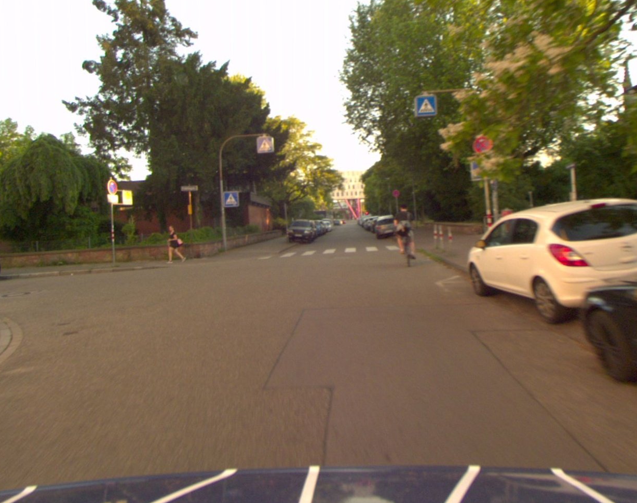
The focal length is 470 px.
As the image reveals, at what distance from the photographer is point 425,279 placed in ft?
39.5

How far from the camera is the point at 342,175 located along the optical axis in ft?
178

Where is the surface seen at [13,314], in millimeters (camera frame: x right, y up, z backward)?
(-7128, -1470, -11057)

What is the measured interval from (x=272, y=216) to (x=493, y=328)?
49808 millimetres

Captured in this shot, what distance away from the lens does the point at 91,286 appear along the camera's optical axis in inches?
586

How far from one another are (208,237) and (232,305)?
1570 cm

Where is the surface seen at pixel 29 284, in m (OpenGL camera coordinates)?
(-10.16, -1.16, -16.60)

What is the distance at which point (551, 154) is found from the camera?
3204cm

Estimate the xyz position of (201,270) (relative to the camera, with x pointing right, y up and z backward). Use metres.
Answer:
(-4.33, -0.68, -17.55)

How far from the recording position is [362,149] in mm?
36406

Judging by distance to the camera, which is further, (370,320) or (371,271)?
(371,271)

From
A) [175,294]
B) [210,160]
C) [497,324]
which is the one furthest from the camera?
[210,160]

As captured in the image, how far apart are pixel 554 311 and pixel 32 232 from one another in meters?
25.3

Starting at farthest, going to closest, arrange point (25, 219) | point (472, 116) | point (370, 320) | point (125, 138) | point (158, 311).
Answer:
1. point (125, 138)
2. point (25, 219)
3. point (158, 311)
4. point (472, 116)
5. point (370, 320)

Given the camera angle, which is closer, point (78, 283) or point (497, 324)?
point (497, 324)

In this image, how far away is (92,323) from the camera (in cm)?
918

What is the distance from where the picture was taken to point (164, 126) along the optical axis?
95.0ft

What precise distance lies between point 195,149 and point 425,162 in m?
15.9

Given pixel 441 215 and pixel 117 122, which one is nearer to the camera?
pixel 117 122

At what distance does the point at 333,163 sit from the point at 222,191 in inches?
1134

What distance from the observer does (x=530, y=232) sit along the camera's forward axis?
21.2ft

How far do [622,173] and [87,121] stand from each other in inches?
1312

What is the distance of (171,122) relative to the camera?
27.4 metres
